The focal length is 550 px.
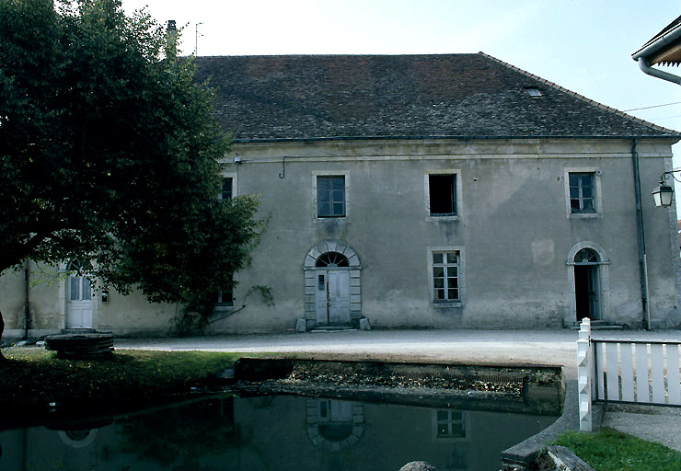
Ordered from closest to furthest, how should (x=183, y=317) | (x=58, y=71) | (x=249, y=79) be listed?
1. (x=58, y=71)
2. (x=183, y=317)
3. (x=249, y=79)

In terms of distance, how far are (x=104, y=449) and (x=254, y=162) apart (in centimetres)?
1087

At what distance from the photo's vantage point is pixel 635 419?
5.65 metres

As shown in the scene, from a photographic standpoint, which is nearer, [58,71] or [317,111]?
[58,71]

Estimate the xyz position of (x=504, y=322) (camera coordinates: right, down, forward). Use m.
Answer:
(4.84, 2.56, 16.31)

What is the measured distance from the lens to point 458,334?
1494 centimetres

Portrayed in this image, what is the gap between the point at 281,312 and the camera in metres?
16.2

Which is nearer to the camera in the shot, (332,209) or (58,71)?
(58,71)

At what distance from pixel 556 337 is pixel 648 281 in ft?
14.8

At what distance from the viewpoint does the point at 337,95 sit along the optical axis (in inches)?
720

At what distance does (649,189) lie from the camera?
1667 cm

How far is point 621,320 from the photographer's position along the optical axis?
16.3 metres

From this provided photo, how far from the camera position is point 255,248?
1627 cm

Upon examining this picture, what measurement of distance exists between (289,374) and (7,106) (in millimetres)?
6105

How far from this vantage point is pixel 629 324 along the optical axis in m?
16.2

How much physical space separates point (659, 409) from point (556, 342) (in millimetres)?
6861

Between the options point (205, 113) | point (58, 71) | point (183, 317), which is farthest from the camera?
point (183, 317)

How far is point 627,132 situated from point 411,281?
790 cm

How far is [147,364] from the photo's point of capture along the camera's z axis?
32.4ft

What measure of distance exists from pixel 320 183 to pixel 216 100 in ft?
14.9

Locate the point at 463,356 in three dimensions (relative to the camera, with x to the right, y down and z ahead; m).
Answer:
(2.27, 2.23, 10.23)

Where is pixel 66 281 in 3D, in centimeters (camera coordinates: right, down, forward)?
(-806, 137, 1630)

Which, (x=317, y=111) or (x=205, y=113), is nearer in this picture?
(x=205, y=113)
